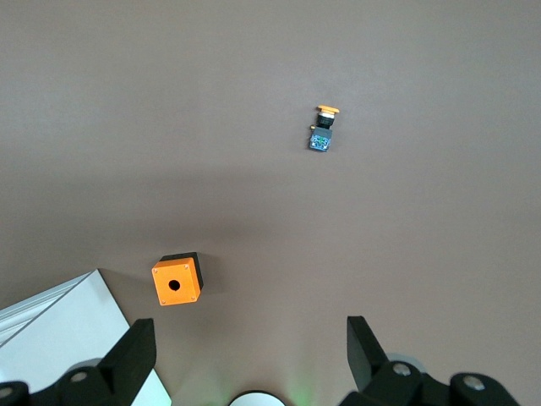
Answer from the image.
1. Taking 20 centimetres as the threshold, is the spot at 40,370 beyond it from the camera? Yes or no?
yes
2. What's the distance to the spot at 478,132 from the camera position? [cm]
60.2 centimetres
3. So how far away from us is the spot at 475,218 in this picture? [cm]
63.9 centimetres
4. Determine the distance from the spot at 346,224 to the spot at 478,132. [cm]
29.8 centimetres
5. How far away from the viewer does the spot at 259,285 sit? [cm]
67.8 centimetres
